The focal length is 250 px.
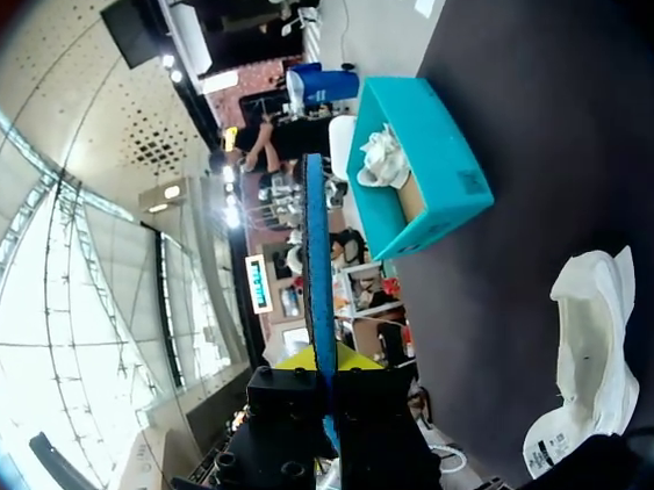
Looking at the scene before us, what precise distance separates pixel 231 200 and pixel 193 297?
305.2 centimetres

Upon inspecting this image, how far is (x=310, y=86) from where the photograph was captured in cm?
252.3

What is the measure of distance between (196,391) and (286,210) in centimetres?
498.9

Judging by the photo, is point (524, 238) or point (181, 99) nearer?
point (524, 238)

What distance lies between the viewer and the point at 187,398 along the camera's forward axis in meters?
4.17

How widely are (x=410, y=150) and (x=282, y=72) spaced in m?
7.05

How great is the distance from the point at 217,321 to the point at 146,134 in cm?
580.4

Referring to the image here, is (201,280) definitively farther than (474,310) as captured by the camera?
Yes

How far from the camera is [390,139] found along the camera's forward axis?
46.9cm

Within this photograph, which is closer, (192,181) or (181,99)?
(181,99)

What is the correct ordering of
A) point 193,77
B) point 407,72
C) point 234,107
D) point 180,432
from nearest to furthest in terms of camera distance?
1. point 407,72
2. point 180,432
3. point 193,77
4. point 234,107

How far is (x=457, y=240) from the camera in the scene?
0.47 metres

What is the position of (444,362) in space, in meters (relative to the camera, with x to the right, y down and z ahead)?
(0.341, 0.340, 0.593)

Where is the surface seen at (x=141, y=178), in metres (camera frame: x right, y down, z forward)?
(-5.138, -1.907, 5.164)

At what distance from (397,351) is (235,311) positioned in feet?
19.72

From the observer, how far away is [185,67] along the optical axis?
4090 mm

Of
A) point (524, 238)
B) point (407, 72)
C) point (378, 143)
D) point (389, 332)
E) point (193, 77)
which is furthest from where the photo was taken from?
point (193, 77)

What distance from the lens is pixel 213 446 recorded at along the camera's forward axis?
3.81 meters

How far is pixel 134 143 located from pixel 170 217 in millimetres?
2561

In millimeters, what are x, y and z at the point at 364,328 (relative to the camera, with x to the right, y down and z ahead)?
(403, 898, 2527)

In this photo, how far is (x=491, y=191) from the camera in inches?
13.13

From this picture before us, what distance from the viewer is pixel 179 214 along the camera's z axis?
231.31 inches

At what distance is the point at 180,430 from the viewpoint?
11.088 ft
